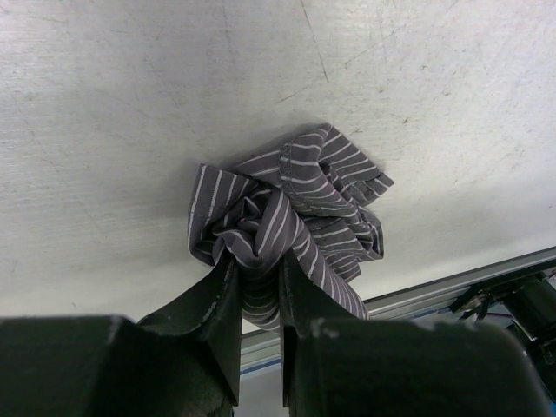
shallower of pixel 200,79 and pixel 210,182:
Pixel 200,79.
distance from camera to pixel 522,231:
32 centimeters.
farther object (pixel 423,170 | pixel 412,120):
Pixel 423,170.
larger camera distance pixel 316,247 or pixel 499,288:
Pixel 499,288.
